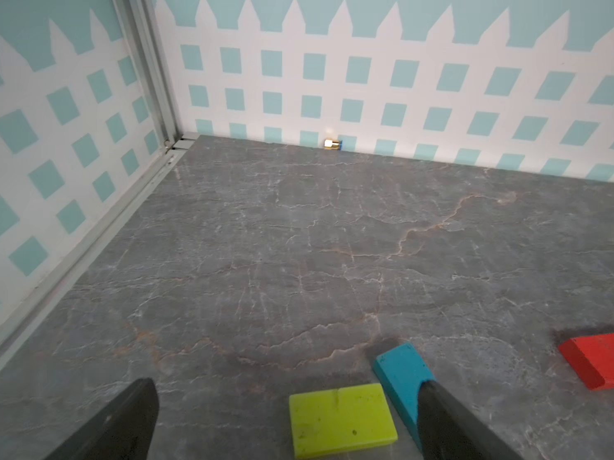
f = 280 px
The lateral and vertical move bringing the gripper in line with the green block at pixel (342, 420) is 1 inch right and 3 inches down.
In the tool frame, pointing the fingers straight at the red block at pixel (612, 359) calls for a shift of 9 inches right and 3 inches down.
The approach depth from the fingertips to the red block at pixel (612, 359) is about 3 inches.
